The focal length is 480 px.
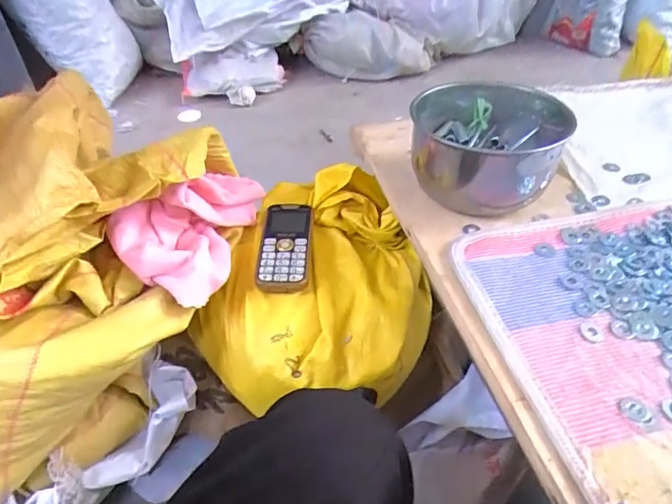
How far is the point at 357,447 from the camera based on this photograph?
39.7cm

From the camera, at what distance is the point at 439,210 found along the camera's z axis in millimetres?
536

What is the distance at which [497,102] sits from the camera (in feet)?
1.880

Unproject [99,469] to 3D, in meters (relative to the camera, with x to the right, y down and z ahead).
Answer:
(-0.258, 0.238, 0.524)

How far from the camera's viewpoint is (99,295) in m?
0.481

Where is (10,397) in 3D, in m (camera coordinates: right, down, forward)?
(-0.285, 0.127, 0.419)

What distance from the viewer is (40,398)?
0.432 metres

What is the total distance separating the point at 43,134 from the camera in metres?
0.436

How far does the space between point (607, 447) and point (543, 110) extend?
381 millimetres

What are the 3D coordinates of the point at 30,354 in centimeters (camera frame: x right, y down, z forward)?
(-26.6, 8.9, 41.7)

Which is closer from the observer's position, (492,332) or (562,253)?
(492,332)

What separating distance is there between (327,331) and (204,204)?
19.7cm

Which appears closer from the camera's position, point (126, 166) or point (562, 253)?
point (562, 253)

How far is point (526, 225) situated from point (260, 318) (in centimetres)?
29.5

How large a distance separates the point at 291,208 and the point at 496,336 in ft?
0.987

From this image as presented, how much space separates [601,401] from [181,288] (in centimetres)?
38.2

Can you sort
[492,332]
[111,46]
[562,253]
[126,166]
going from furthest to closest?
[111,46]
[126,166]
[562,253]
[492,332]

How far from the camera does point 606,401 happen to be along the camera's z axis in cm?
34.8

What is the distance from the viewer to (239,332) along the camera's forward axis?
516 mm

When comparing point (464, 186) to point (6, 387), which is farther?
point (464, 186)

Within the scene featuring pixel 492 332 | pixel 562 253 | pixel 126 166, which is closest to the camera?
pixel 492 332

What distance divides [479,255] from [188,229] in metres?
0.320

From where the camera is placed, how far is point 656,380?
0.363 metres
